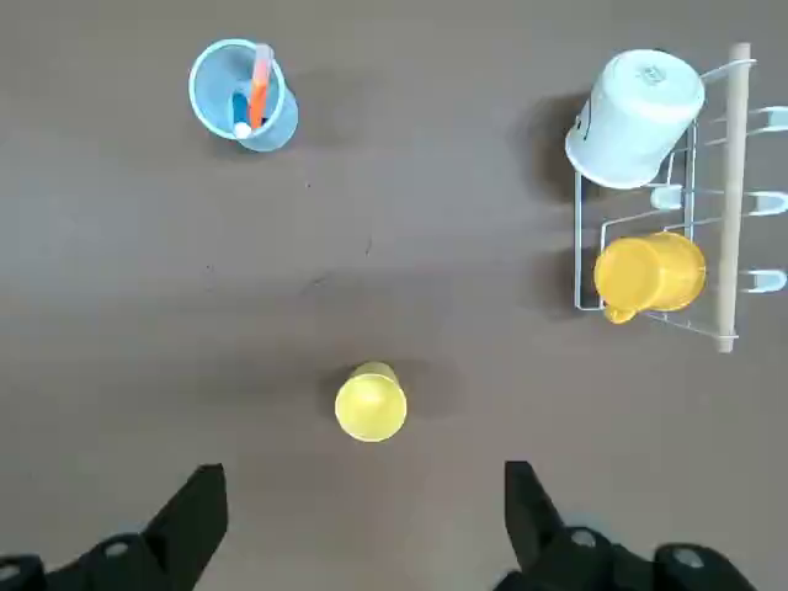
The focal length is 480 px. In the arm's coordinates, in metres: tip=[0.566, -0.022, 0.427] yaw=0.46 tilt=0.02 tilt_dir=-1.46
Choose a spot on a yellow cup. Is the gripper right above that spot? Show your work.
Yellow cup: at (655, 271)
Where the gripper would land: (392, 295)
Gap right in the picture ≈ 0.227 m
Gap up in the picture ≈ 0.039 m
Picture right, in the arm's axes = (cos(yaw), sin(yaw)) = (cos(0.46), sin(0.46)) = (0.896, 0.444)
Picture up, in the arm's axes = (-sin(yaw), cos(yaw)) = (-0.444, 0.896)
Move = gap right * picture right + gap up * picture up = 0.227 * (0.896, 0.444) + 0.039 * (-0.444, 0.896) = (0.186, 0.136) m
Target = tip + move = (0.566, -0.022) + (0.186, 0.136) = (0.752, 0.114) m
Length of the move = sqrt(0.186^2 + 0.136^2) = 0.230 m
Lined up (within 0.02 m)? 0.230 >= 0.02, so no
